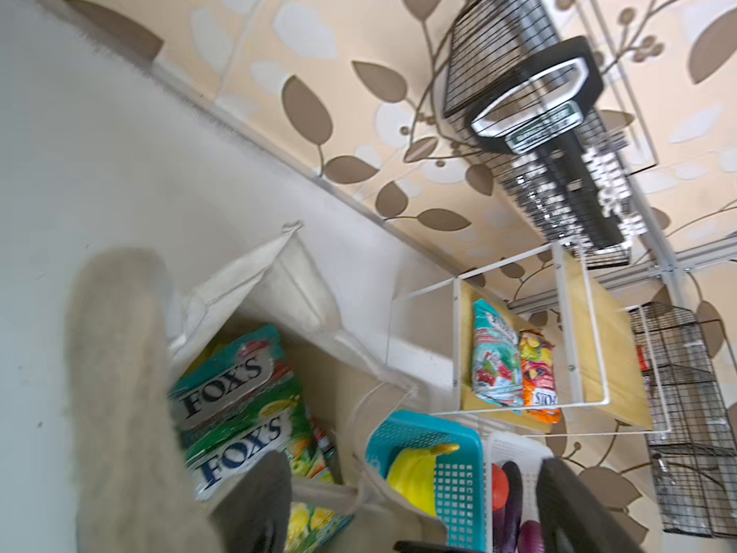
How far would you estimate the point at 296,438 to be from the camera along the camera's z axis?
0.371m

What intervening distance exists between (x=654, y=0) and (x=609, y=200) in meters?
0.214

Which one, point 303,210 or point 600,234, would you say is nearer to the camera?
point 600,234

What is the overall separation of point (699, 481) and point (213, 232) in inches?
33.89

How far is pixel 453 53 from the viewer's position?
1.248 ft

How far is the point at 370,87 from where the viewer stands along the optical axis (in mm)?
524

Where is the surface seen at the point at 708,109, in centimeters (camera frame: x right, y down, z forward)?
(49.2, -22.7, 44.6)

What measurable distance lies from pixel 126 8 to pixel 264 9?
0.590 ft

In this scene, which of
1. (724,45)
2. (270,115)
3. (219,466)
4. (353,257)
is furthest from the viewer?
(353,257)

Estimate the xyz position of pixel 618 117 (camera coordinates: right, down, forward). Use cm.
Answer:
(37.7, -22.4, 48.2)

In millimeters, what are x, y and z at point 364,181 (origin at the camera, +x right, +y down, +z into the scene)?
(-3, -170, 689)

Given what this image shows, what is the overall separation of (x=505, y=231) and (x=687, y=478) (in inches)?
20.75

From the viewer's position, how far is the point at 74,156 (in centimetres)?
45.0

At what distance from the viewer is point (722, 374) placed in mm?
599

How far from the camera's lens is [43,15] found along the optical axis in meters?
0.475

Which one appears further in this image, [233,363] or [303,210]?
[303,210]

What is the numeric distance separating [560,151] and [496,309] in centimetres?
30.7

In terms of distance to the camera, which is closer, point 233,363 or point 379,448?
point 233,363

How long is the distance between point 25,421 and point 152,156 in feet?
0.983

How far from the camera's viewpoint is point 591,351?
1.364ft

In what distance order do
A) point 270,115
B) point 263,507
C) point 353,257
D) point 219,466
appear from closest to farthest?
1. point 263,507
2. point 219,466
3. point 270,115
4. point 353,257

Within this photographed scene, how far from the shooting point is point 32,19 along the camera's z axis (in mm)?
466

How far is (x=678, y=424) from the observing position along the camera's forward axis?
578 millimetres
